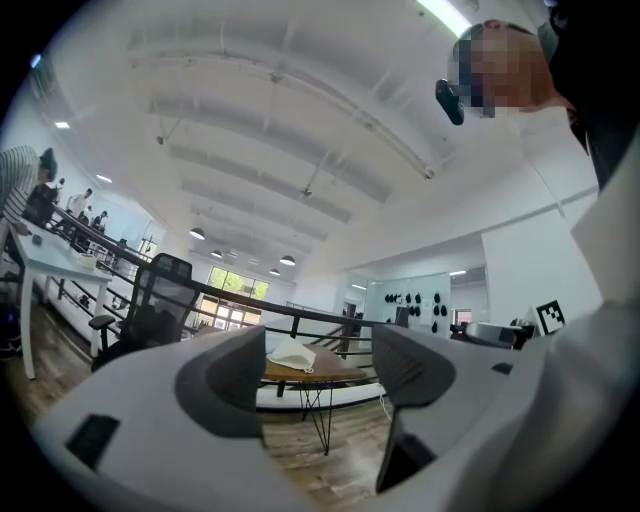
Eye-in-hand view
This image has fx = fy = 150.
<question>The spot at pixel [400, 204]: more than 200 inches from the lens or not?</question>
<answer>no</answer>
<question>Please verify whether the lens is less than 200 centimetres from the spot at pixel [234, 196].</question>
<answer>no</answer>
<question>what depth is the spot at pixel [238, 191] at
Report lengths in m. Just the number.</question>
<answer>4.045</answer>
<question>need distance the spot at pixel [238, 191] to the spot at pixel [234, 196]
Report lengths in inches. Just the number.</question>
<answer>16.3</answer>
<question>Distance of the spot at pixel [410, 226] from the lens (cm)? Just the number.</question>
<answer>236.9</answer>
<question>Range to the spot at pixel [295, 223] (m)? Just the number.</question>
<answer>5.166</answer>
